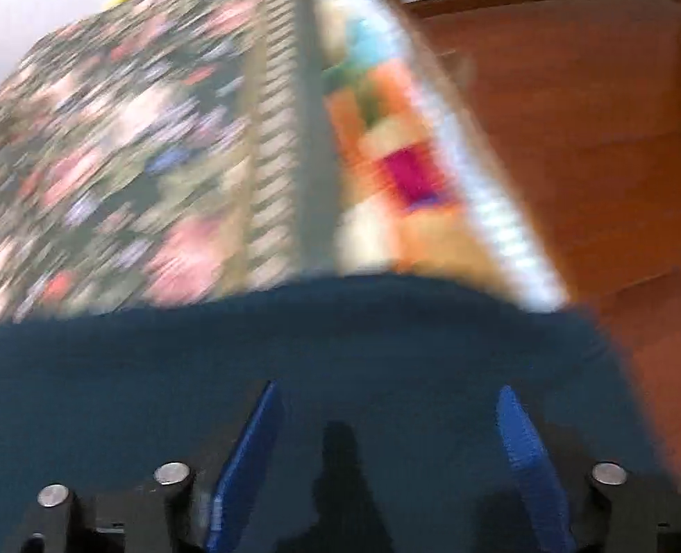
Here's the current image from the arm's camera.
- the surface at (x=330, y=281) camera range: 0.19 meters
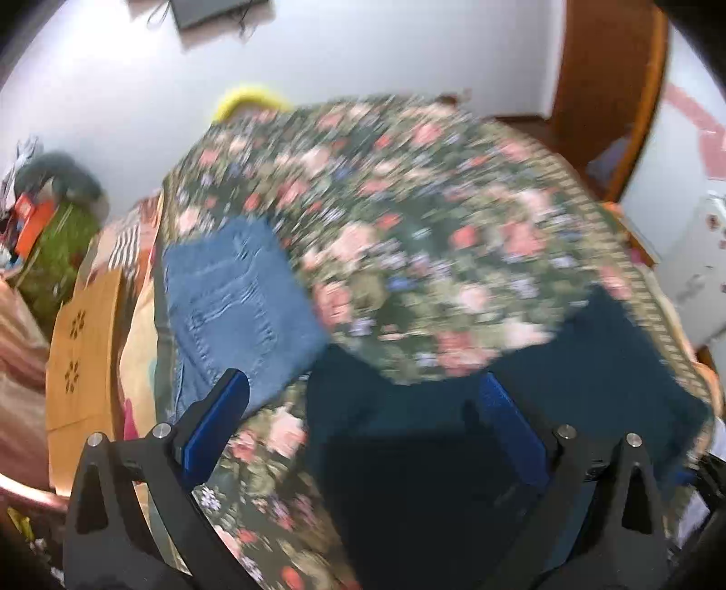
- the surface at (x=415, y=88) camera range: 1.21 meters
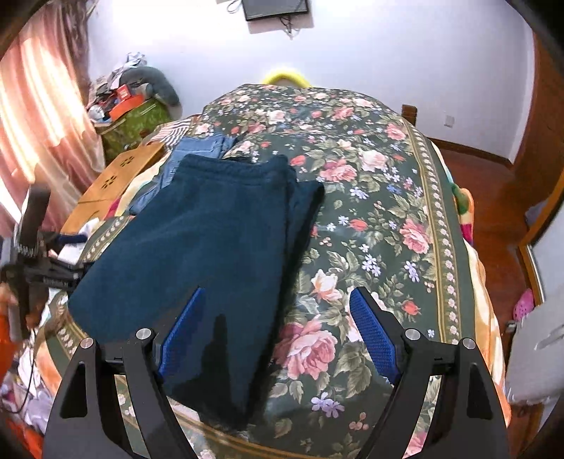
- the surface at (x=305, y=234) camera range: 0.26 meters
